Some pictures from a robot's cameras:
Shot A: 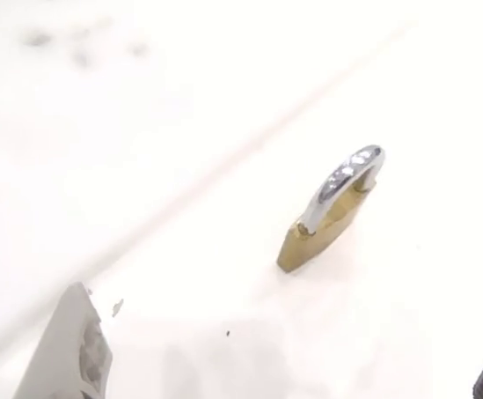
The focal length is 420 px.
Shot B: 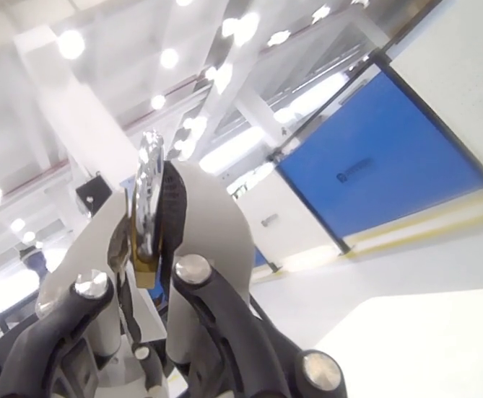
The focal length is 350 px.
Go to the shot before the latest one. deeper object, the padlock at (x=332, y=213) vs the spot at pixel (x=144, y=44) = spot at pixel (x=144, y=44)
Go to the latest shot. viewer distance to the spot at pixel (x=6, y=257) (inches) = 226.7
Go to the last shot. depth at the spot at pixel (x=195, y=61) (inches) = 226.3
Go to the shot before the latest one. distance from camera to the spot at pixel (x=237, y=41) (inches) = 9.9
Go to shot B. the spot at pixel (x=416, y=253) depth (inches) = 95.3
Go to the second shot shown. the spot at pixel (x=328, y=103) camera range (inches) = 103.4
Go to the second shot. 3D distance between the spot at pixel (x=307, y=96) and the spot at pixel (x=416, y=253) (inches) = 194.1
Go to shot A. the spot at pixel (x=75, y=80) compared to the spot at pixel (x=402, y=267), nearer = spot at pixel (x=402, y=267)
